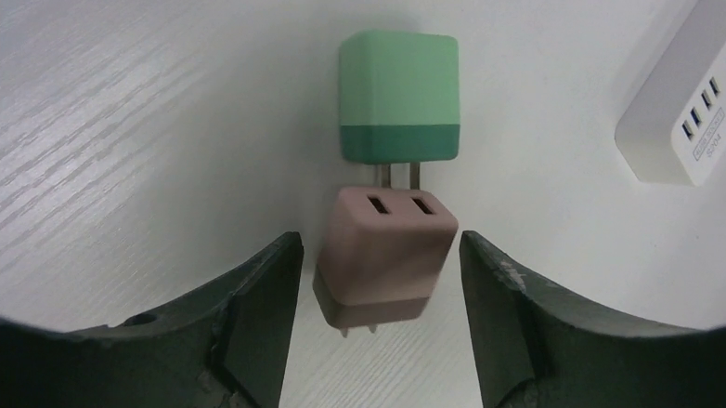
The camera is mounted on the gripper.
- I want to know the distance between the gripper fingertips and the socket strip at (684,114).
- ~17.7 centimeters
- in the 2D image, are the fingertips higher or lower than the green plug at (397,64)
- lower
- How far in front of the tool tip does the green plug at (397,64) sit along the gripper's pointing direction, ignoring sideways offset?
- ~4.0 centimeters
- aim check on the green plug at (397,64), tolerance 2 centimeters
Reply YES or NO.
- NO
